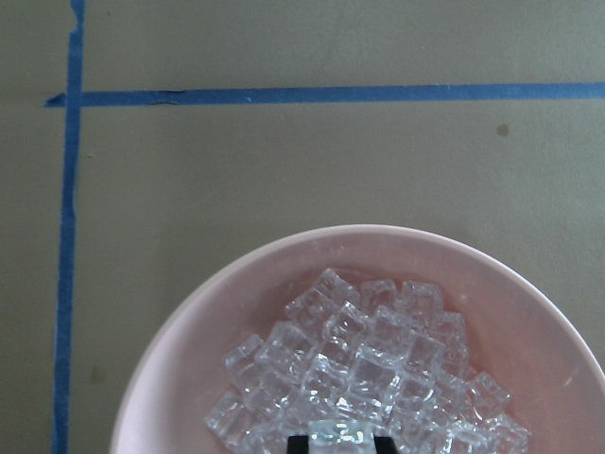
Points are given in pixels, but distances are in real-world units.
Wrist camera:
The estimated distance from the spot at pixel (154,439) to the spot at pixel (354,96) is 22.4 cm.
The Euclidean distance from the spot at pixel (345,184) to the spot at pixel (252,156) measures 6.2 cm.
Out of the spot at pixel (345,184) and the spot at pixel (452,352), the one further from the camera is the spot at pixel (345,184).
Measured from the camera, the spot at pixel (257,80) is 28.6 cm away.
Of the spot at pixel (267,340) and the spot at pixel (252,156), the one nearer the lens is the spot at pixel (267,340).
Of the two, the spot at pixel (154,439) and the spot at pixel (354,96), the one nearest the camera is the spot at pixel (154,439).
